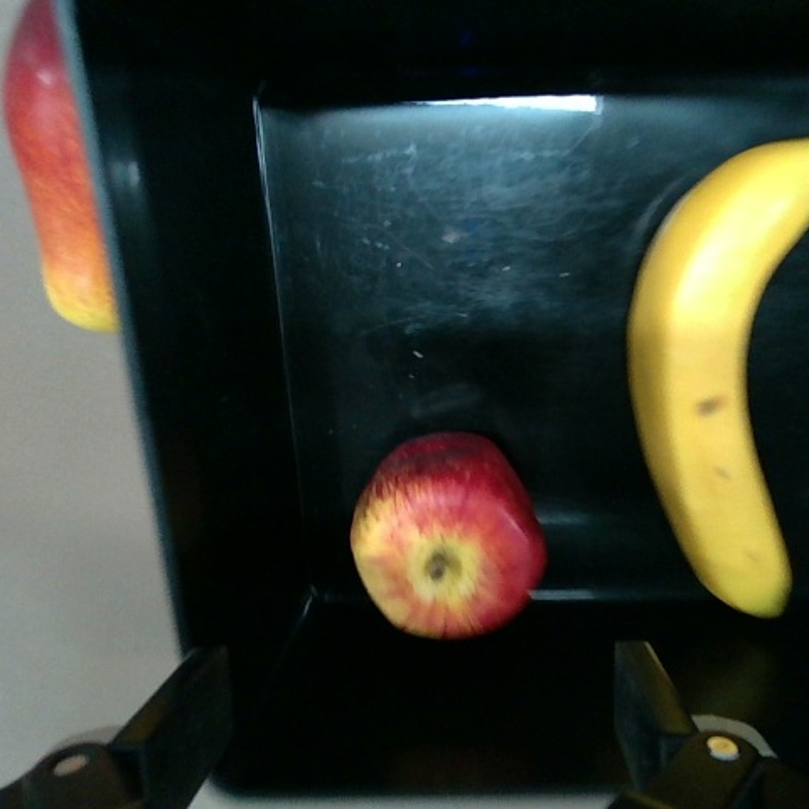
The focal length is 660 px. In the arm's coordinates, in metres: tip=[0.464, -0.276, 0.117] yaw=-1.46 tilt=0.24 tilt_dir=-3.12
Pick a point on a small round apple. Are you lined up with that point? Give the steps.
Small round apple: pixel (445, 538)
Where the gripper would land: (439, 542)
Gap right in the image ≈ 0.002 m
Gap up in the image ≈ 0.001 m
Image right, in the arm's axes = (cos(yaw), sin(yaw)) = (cos(-1.46), sin(-1.46)) = (0.111, -0.994)
Image up, in the arm's axes = (-sin(yaw), cos(yaw)) = (0.994, 0.111)
Move = gap right × image right + gap up × image up = 0.002 × (0.111, -0.994) + 0.001 × (0.994, 0.111) = (0.001, -0.002) m
Goal = tip + move = (0.464, -0.276) + (0.001, -0.002) = (0.465, -0.278) m
Length of the move = √(0.001² + (-0.002)²) = 0.002 m
Lined up (within 0.02 m)? 0.002 < 0.02, so yes
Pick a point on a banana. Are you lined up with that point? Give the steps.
Banana: pixel (715, 253)
Where the gripper would land: (439, 542)
Gap right in the image ≈ 0.094 m
Gap up in the image ≈ 0.090 m
Image right, in the arm's axes = (cos(yaw), sin(yaw)) = (cos(-1.46), sin(-1.46)) = (0.111, -0.994)
Image up, in the arm's axes = (-sin(yaw), cos(yaw)) = (0.994, 0.111)
Move = gap right × image right + gap up × image up = 0.094 × (0.111, -0.994) + 0.090 × (0.994, 0.111) = (0.100, -0.083) m
Goal = tip + move = (0.464, -0.276) + (0.100, -0.083) = (0.564, -0.359) m
Length of the move = √(0.100² + (-0.083)²) = 0.130 m
Lined up (within 0.02 m)? 0.130 ≥ 0.02, so no
